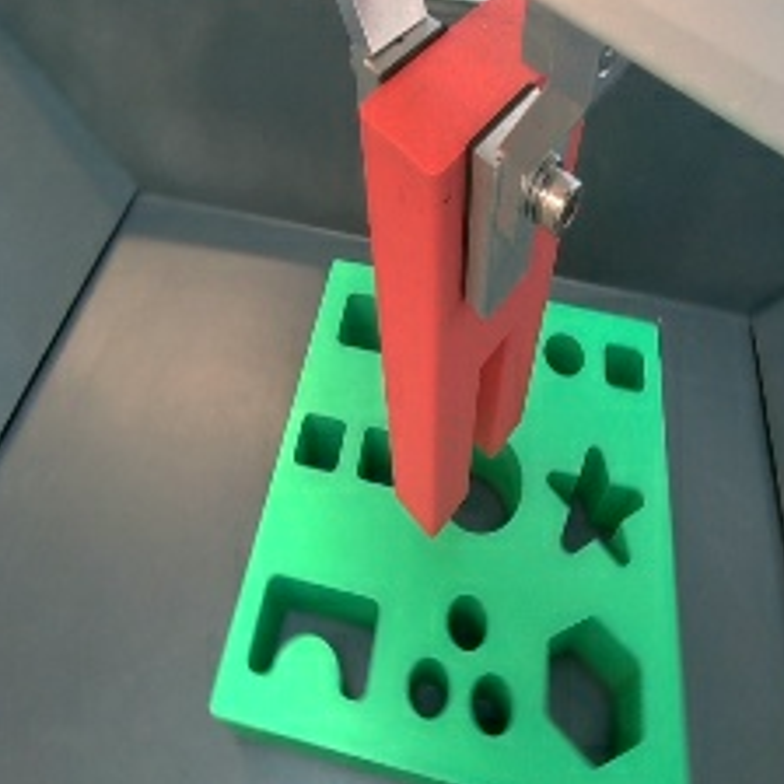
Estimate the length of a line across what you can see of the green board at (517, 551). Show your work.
Real size ≈ 22.5 cm
Edge pixels: (267, 503), (673, 582)
Size in pixels = √((673 - 267)² + (582 - 503)²) = 414 px
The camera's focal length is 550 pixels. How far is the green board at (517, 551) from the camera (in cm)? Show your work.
Depth = focal length · real size / size in pixels = 550 · 22.5 / 414 = 29.9 cm
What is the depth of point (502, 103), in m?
0.12
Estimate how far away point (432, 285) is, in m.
0.13
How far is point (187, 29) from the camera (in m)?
0.41
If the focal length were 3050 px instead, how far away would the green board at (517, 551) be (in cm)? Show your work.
Depth = focal length · real size / size in pixels = 3050 · 22.5 / 414 = 165.8 cm
